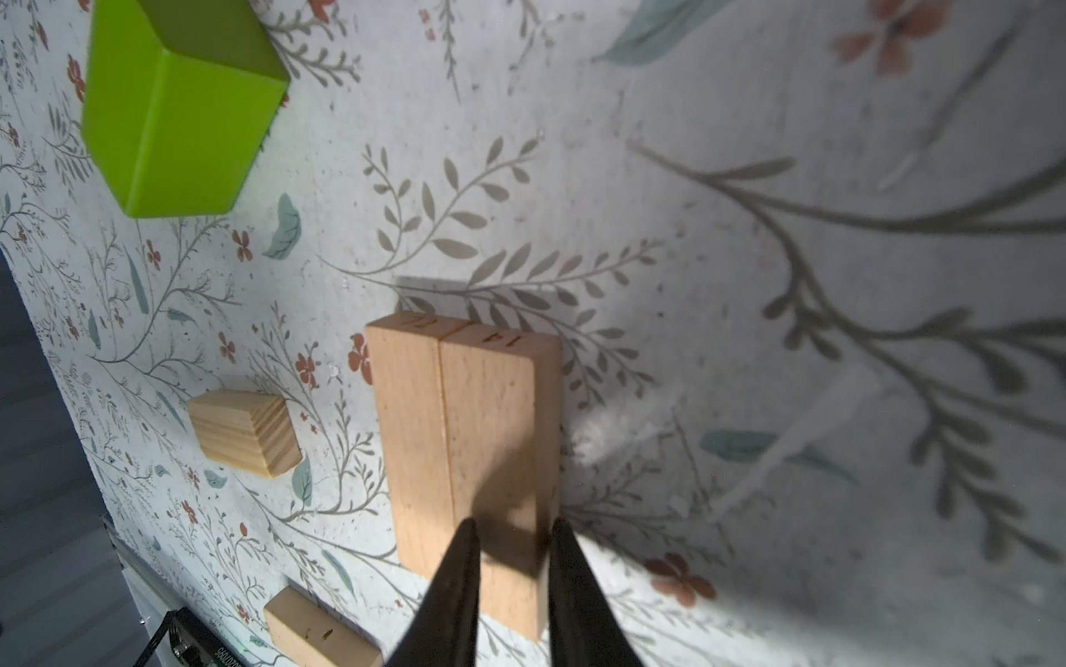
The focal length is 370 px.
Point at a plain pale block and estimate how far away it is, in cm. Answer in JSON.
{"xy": [501, 367], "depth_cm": 7.9}
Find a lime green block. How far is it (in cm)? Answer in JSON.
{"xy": [186, 79], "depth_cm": 8.9}
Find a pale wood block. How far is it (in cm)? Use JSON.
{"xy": [312, 637], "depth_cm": 18.3}
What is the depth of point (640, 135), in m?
0.068
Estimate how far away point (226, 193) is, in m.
0.128
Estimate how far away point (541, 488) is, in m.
0.086
